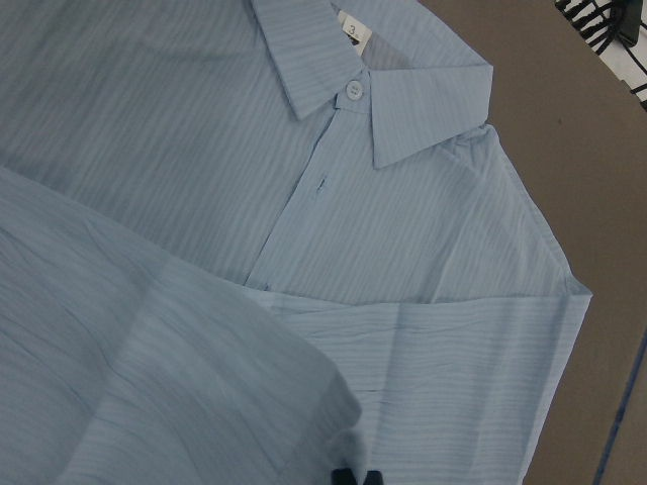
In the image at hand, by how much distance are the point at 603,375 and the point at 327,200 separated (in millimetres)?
327

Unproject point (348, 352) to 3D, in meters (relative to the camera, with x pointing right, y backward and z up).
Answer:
(0.016, -0.310, -0.070)

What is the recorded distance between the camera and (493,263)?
0.369 meters

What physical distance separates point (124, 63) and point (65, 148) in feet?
0.180

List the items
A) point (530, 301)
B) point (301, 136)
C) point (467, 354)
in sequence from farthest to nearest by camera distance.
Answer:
point (530, 301)
point (467, 354)
point (301, 136)

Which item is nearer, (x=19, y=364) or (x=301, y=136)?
(x=19, y=364)

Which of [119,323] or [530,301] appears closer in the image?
[119,323]

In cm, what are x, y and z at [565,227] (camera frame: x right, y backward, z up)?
(20.9, -40.7, 1.5)

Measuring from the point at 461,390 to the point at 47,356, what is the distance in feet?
0.908

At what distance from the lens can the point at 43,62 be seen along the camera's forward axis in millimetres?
232

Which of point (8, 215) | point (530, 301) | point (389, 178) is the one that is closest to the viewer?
point (8, 215)

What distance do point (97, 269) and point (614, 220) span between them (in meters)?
0.435

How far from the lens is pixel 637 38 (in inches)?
23.25

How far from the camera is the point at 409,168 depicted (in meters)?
0.332

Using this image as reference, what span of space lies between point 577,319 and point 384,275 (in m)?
0.191

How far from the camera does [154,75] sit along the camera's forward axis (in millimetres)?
255

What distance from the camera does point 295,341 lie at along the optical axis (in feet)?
0.698

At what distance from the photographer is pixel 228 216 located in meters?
0.275

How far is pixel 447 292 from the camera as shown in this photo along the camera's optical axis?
349 mm

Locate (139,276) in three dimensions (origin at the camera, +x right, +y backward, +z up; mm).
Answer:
(-87, -221, -15)

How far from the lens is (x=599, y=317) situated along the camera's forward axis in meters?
0.432

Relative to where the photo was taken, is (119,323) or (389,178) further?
(389,178)

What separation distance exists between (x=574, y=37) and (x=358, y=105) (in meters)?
0.234
